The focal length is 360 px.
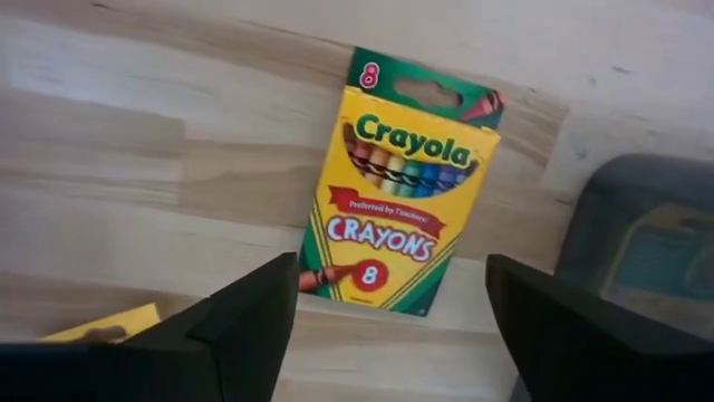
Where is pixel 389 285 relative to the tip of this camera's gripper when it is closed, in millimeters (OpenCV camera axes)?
(5, 23, 77)

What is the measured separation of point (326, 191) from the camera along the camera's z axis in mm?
170

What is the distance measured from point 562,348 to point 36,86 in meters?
0.210

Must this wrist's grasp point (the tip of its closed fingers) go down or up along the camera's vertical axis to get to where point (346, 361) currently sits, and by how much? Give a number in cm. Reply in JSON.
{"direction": "down", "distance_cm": 7.3}

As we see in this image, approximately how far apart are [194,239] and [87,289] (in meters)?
0.061

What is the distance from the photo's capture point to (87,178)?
0.166 meters

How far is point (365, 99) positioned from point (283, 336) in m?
0.105

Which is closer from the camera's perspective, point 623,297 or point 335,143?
point 335,143

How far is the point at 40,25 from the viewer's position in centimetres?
14.3

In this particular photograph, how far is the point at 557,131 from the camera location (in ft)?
0.579

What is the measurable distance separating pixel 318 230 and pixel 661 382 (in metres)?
0.140

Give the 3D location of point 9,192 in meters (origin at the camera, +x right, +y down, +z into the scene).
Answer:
(-0.161, -0.005, 0.164)

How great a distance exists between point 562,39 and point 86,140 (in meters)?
0.219

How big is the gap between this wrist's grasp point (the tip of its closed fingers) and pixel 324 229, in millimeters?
72

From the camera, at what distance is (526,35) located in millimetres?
159

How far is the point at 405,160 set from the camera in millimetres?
167

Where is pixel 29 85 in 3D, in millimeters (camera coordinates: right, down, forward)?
(-139, -50, 151)

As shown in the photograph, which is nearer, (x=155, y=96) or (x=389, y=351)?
(x=155, y=96)

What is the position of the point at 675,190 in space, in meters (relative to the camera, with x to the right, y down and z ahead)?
(0.160, -0.007, 0.181)

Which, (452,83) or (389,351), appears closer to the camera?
(452,83)

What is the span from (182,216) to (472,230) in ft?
0.482

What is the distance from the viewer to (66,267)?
0.177 meters

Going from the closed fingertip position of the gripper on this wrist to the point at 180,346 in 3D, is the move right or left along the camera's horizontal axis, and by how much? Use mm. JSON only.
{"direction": "left", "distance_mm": 38}

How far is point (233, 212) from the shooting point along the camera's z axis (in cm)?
17.7

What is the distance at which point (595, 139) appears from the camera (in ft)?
0.589
